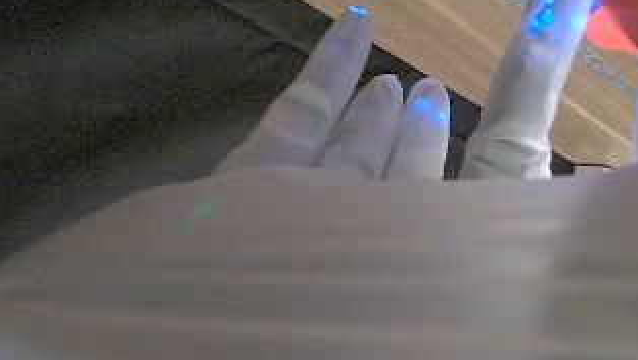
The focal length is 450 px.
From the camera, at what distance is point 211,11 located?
0.549 meters

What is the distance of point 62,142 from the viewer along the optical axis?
1.683 ft

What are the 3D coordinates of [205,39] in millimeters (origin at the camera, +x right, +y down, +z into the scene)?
(-120, -148, 550)

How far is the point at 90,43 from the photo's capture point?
1.686 ft

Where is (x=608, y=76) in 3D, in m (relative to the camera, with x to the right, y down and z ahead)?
(0.329, -0.108, 0.453)

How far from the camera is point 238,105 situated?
570mm

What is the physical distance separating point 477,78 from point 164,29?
38.5 centimetres

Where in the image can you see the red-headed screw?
[634, 3]

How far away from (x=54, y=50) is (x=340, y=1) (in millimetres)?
284

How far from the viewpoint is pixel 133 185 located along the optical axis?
539 millimetres

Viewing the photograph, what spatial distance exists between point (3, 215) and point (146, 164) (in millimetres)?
118

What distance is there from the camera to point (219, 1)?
0.550 m

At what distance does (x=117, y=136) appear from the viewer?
529 mm

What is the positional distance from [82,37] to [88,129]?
8.4 centimetres

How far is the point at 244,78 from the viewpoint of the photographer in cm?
56.9
